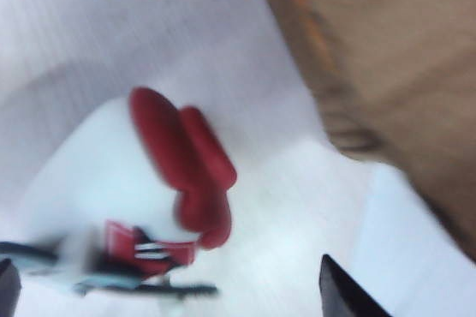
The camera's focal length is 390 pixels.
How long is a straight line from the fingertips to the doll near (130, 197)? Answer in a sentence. Distance is 1.1 inches.
